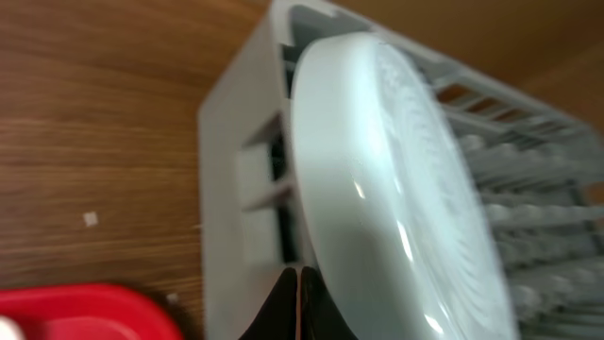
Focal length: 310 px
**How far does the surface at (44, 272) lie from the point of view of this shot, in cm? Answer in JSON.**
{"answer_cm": 14.4}

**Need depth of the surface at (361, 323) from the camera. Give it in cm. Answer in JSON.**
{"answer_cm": 9.2}

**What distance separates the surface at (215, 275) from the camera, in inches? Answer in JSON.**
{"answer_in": 6.6}

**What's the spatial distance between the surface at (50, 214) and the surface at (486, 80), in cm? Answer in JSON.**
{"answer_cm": 32.4}

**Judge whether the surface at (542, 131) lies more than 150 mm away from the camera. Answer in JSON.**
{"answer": true}

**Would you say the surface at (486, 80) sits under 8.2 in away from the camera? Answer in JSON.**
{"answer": false}

